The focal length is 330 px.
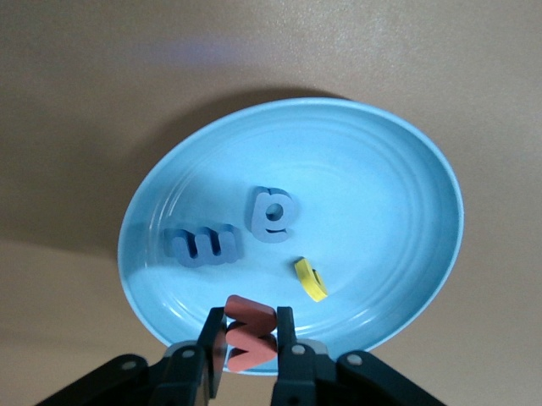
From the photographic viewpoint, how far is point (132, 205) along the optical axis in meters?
0.15

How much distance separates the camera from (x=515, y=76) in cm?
17.3

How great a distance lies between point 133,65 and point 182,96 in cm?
2.5

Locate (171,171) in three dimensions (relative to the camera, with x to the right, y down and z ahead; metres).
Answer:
(-0.049, -0.016, 0.157)

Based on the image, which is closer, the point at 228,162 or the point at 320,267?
the point at 228,162

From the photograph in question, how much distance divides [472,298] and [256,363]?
0.20 metres

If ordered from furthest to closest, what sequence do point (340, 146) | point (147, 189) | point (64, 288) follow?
1. point (64, 288)
2. point (340, 146)
3. point (147, 189)

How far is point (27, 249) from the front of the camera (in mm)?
187

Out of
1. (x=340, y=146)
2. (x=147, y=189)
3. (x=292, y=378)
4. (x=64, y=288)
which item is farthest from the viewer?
(x=64, y=288)

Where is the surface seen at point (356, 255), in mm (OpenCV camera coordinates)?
(56, 34, 217)

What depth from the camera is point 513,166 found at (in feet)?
0.66

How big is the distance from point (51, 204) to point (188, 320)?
10.8 cm

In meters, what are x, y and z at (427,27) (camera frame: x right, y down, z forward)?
(0.074, -0.085, 0.155)

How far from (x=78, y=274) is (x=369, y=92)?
0.656 ft

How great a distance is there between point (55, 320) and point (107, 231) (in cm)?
8.5

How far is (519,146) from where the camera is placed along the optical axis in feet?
0.64

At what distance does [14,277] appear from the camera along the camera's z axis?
195 millimetres

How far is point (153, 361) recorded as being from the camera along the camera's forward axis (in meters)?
0.25

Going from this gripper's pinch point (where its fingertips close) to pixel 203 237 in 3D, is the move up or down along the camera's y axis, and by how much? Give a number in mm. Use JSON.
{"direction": "up", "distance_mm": 41}

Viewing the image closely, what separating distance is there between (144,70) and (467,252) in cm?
23.7

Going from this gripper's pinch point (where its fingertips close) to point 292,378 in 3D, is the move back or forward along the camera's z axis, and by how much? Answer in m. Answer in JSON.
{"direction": "back", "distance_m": 0.068}

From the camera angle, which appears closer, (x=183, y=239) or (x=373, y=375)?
(x=373, y=375)

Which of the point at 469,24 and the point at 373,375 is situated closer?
the point at 373,375

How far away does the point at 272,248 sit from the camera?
20.5 centimetres

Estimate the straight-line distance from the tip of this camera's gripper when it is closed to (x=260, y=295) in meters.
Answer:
0.06

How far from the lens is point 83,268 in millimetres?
198

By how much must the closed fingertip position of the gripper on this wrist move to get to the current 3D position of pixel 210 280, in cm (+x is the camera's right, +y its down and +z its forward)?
(-2.9, -1.1, 4.6)
